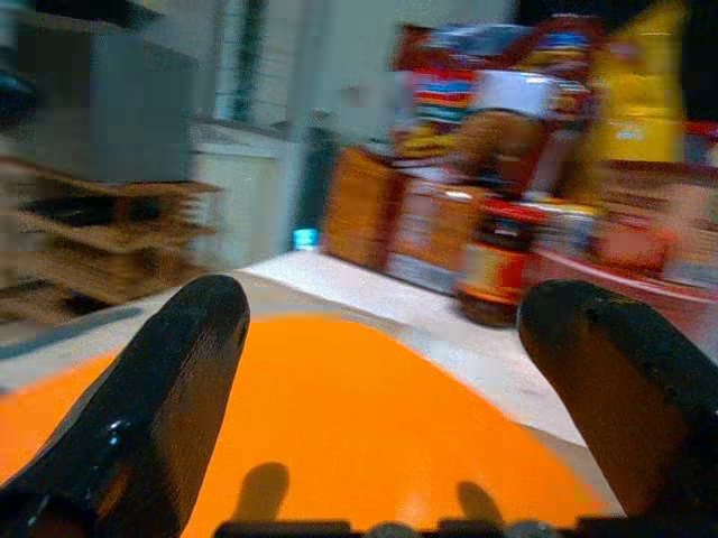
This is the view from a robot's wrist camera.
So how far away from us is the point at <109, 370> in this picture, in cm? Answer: Roughly 6.7cm.
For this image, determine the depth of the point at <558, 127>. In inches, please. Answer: Approximately 16.2in.
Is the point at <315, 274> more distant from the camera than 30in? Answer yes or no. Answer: no
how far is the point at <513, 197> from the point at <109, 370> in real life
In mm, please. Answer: Straight line: 423mm.
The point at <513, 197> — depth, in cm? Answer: 43.6cm, roughly.
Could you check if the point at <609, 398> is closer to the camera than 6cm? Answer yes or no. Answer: no
